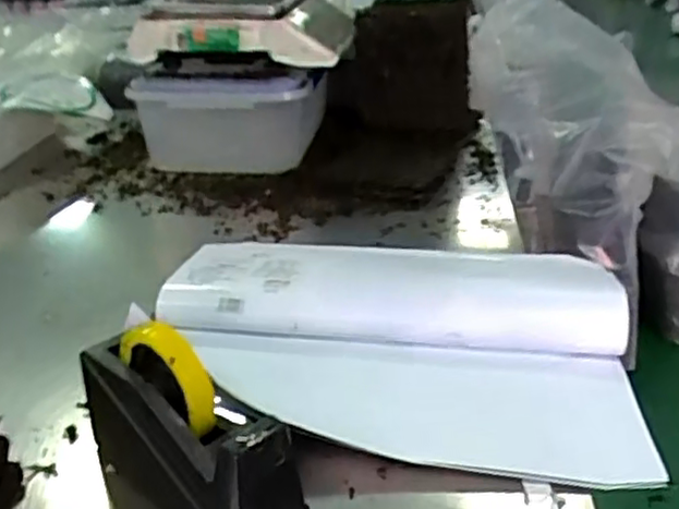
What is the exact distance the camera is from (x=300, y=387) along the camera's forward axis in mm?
717

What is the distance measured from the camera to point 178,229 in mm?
1081

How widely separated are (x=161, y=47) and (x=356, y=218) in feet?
1.482

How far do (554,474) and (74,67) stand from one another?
1537 mm

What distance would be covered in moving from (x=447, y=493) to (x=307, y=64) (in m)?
0.833

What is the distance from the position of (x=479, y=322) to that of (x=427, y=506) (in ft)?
0.728

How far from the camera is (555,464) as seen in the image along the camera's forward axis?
0.594 m

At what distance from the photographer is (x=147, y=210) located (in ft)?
3.627

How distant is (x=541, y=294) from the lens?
755 millimetres

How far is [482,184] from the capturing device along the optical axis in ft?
3.816

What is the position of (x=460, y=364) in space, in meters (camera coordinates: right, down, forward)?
(0.118, 0.107, 0.724)

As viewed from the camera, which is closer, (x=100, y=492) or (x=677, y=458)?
(x=100, y=492)

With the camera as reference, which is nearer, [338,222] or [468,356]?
[468,356]

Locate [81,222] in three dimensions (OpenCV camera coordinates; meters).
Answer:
(-0.386, -0.047, 1.111)

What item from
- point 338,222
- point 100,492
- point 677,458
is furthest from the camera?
point 677,458

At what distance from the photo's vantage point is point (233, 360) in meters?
0.734

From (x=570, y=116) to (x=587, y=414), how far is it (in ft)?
3.494

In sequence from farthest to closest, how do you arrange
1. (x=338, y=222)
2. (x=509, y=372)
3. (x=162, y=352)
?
(x=338, y=222) > (x=509, y=372) > (x=162, y=352)

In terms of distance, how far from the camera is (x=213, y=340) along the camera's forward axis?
2.539 feet

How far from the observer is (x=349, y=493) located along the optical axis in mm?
580

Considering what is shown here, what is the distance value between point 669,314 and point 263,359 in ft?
4.269

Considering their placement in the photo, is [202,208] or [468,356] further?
[202,208]

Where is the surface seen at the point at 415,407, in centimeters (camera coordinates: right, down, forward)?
(7.2, 14.3, 69.9)
